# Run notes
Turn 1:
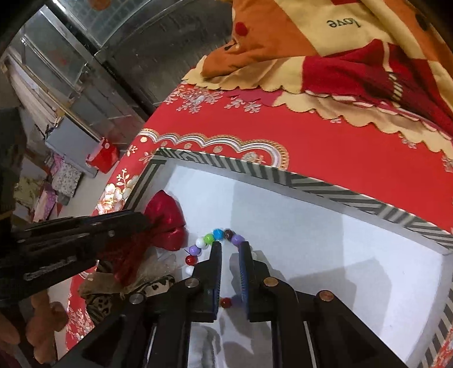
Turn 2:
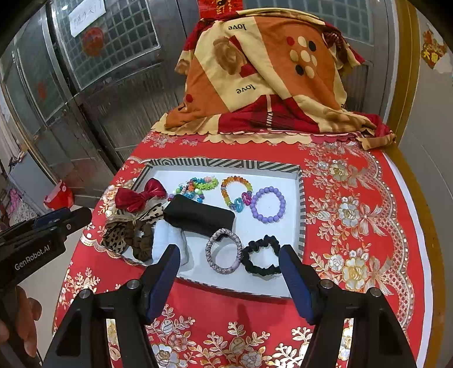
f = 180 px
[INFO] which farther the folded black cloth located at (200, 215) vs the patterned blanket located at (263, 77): The patterned blanket.
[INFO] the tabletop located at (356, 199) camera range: 279 millimeters.
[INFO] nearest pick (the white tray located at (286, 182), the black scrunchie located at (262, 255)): The black scrunchie.
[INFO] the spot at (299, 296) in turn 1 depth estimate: 64 millimeters.
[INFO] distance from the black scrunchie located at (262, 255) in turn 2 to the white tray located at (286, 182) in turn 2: 151 millimeters.
